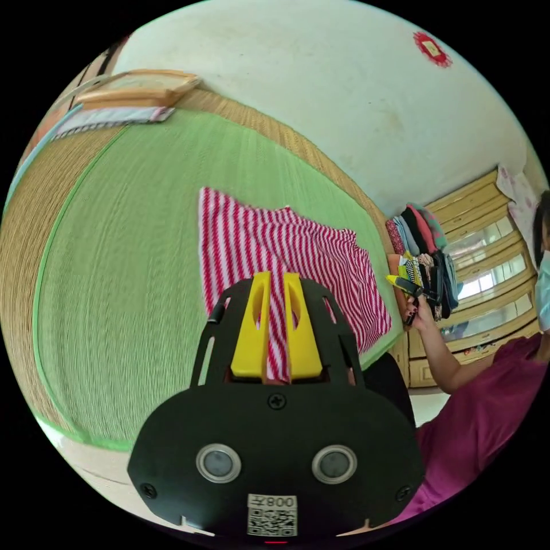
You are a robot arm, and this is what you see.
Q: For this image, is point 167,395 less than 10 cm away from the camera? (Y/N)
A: N.
